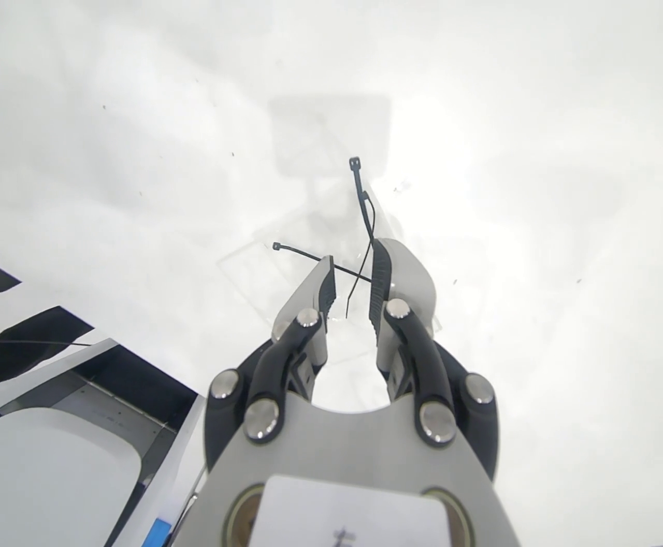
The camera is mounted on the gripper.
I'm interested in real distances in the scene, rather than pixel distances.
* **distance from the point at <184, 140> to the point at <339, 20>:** 108 millimeters
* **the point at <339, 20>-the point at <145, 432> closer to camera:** the point at <339, 20>
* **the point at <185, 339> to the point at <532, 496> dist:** 406 millimeters
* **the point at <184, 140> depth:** 139 millimeters
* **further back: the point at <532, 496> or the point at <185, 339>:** the point at <532, 496>
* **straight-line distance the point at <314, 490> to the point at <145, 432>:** 640 millimeters
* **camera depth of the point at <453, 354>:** 187 millimeters
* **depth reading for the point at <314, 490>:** 47 millimeters
